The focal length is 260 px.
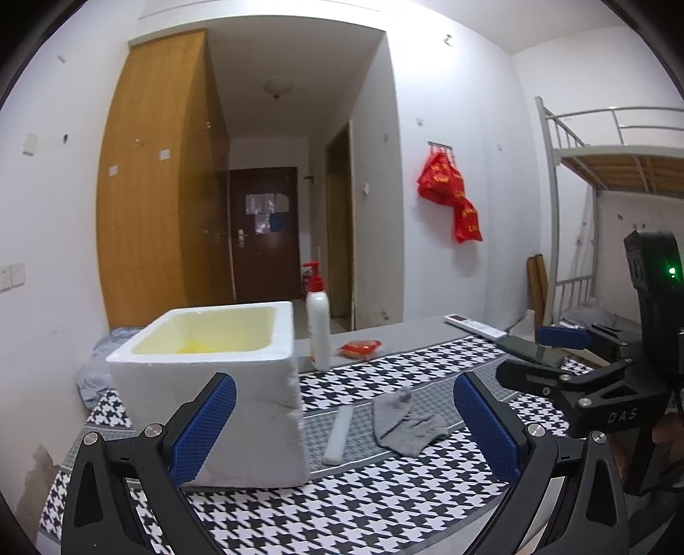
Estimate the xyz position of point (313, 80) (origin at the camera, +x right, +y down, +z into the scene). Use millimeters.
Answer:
(-287, -2065, 1858)

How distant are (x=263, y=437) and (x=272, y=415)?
0.03 meters

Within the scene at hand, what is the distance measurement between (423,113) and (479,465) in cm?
180.9

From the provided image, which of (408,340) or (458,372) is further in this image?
(408,340)

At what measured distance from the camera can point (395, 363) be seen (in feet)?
1.61

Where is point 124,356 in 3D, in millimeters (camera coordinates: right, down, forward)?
(-193, 52, 166)

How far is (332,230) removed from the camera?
9.448 feet

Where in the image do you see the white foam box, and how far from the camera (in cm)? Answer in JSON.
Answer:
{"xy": [260, 413], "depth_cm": 19.1}

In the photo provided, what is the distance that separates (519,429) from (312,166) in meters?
3.90

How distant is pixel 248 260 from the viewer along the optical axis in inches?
145.33

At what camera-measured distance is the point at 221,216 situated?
277.1 centimetres

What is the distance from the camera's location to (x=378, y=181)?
169.6 cm

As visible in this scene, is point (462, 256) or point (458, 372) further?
point (462, 256)

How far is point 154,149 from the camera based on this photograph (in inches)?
39.47

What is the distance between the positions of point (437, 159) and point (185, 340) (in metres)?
1.61

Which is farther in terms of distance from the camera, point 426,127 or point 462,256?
point 462,256

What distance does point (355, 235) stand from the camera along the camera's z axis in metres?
2.22

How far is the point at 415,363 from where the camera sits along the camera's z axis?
484 millimetres
